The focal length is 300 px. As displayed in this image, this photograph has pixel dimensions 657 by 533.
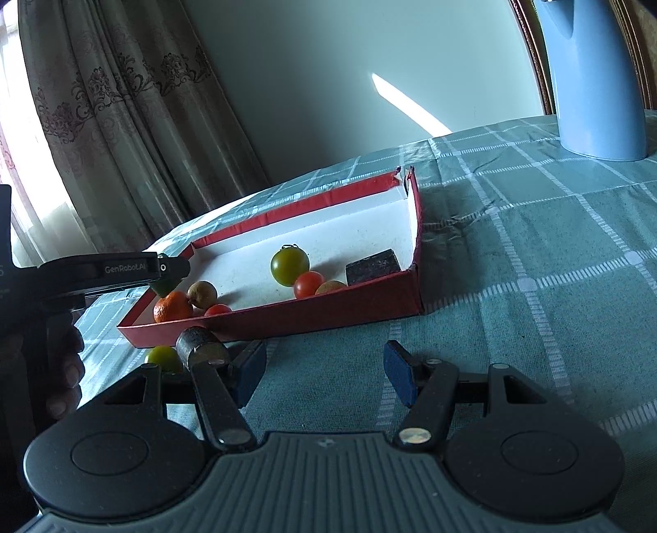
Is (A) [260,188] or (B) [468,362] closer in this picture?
(B) [468,362]

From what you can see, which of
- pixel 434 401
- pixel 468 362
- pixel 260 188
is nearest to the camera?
pixel 434 401

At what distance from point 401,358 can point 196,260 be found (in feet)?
1.279

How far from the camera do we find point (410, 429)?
0.059 metres

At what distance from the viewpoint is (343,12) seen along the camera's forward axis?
0.792 metres

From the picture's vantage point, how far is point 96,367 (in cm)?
30.0

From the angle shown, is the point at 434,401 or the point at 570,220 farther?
the point at 570,220

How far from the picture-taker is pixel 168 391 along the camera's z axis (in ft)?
0.266

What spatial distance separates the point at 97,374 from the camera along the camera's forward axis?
28.4cm

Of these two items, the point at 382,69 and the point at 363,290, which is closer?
the point at 363,290

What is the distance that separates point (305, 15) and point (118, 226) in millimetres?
1042

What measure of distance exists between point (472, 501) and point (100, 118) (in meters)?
1.213

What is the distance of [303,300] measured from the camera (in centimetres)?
19.3

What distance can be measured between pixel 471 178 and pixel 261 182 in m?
1.223

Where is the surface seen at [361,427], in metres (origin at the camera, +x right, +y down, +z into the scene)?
(0.018, 0.077, 0.138)

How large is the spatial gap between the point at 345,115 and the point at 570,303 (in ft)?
3.675

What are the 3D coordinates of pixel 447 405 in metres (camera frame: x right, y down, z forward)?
(0.030, 0.033, 0.067)

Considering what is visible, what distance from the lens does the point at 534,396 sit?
0.066m

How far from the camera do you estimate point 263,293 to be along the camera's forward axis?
285 mm

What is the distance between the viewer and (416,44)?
0.772m

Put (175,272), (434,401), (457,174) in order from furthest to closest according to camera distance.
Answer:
(457,174)
(175,272)
(434,401)

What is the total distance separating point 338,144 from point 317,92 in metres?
0.230

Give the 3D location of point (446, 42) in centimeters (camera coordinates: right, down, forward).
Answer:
(38.6, -73.6, 71.9)
